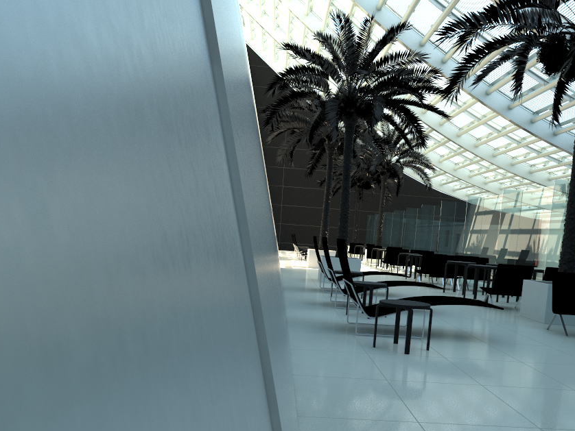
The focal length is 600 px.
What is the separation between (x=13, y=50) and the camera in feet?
0.69

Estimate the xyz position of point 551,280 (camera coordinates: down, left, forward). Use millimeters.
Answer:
(1223, -5022, 11158)

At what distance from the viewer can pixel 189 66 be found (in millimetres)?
802

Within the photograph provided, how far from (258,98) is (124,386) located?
4098cm

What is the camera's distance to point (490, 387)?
4832 mm

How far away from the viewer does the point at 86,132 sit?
0.28 meters

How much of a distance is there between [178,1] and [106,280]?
24.2 inches

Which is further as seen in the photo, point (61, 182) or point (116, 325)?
point (116, 325)

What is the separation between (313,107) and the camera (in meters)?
22.1

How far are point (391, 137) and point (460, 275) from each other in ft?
42.0

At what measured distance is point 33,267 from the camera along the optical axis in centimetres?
19

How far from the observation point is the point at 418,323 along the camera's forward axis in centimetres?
856

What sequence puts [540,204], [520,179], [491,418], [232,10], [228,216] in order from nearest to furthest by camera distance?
[228,216]
[491,418]
[232,10]
[540,204]
[520,179]

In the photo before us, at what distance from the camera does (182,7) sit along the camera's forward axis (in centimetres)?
85

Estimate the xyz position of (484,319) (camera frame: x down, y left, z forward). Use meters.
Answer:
(1.68, -3.19, 9.46)

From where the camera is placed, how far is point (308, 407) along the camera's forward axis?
13.0ft

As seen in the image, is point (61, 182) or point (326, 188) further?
point (326, 188)

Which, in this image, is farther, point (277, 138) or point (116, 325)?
point (277, 138)

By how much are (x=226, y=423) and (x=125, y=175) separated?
0.31 metres

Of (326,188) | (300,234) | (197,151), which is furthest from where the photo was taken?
(300,234)

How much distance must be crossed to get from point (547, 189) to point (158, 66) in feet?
47.9

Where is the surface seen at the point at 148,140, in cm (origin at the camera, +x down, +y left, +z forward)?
(-5, 9, 42)

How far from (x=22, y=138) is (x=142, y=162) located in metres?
0.19
